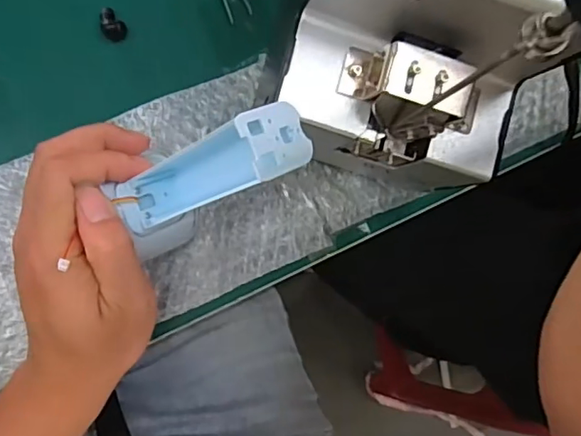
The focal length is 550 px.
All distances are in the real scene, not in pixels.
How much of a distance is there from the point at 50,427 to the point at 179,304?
0.311 feet

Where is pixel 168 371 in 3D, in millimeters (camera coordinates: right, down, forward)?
(-111, 138, 486)

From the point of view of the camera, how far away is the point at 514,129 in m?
0.39

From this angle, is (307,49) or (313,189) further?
(313,189)

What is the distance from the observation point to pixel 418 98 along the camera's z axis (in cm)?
26.3

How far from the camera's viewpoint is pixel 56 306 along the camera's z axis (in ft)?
0.77

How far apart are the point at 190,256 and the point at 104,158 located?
0.320ft

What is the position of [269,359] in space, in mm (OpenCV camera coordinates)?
(-21, 128, 500)

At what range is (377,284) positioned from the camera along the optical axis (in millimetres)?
856

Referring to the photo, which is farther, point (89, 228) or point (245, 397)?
point (245, 397)

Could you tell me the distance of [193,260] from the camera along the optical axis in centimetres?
32.4

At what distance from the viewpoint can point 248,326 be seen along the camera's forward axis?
49.9 centimetres

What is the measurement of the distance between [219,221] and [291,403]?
9.67 inches

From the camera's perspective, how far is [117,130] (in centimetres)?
27.2

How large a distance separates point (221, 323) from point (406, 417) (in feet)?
2.49

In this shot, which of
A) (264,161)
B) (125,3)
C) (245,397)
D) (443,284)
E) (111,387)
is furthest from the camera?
(443,284)

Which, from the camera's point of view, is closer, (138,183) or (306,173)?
(138,183)

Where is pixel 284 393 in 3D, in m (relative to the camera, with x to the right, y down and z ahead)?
(-0.008, 0.158, 0.500)

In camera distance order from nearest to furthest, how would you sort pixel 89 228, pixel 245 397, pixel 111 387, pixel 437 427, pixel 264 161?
pixel 264 161, pixel 89 228, pixel 111 387, pixel 245 397, pixel 437 427

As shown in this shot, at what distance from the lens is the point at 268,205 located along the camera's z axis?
13.59 inches

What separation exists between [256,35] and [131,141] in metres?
0.13

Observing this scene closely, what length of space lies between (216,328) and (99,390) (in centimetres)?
21.7

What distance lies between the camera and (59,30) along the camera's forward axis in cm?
32.0
